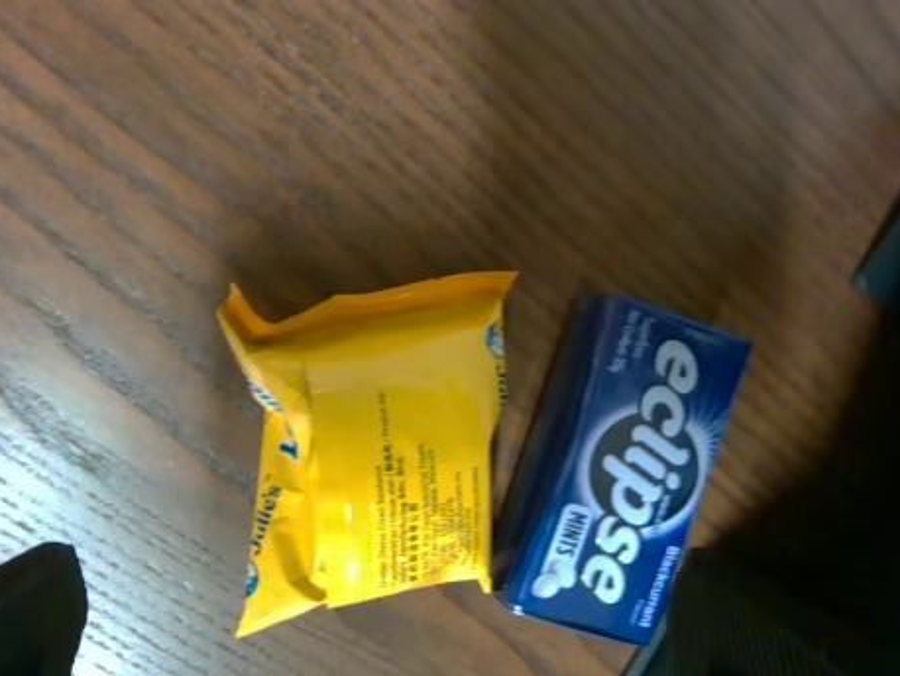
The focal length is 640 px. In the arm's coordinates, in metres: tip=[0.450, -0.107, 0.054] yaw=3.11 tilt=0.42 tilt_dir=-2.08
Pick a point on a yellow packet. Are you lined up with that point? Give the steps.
Yellow packet: at (374, 372)
Spot straight below the gripper: (337, 517)
Offset right in the image ~ 0.008 m
Offset up in the image ~ 0.027 m
Image right, in the arm's axes = (cos(yaw), sin(yaw)) = (cos(3.11), sin(3.11)) = (-1.000, 0.032)
Image up, in the arm's axes = (-sin(yaw), cos(yaw)) = (-0.032, -1.000)
Move = offset right * image right + offset up * image up = 0.008 * (-1.000, 0.032) + 0.027 * (-0.032, -1.000) = (-0.009, -0.027) m
Goal = tip + move = (0.450, -0.107) + (-0.009, -0.027) = (0.441, -0.134) m
Length of the move = sqrt((-0.009)**2 + (-0.027)**2) = 0.028 m
Lined up (within 0.02 m)? 0.028 >= 0.02, so no
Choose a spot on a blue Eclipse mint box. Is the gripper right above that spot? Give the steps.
Blue Eclipse mint box: at (631, 415)
Spot straight below the gripper: (337, 517)
Offset right in the image ~ 0.068 m
Offset up in the image ~ 0.017 m
Image right, in the arm's axes = (cos(yaw), sin(yaw)) = (cos(3.11), sin(3.11)) = (-1.000, 0.032)
Image up, in the arm's axes = (-sin(yaw), cos(yaw)) = (-0.032, -1.000)
Move = offset right * image right + offset up * image up = 0.068 * (-1.000, 0.032) + 0.017 * (-0.032, -1.000) = (-0.069, -0.015) m
Goal = tip + move = (0.450, -0.107) + (-0.069, -0.015) = (0.381, -0.122) m
Length of the move = sqrt((-0.069)**2 + (-0.015)**2) = 0.071 m
Lined up (within 0.02 m)? 0.071 >= 0.02, so no
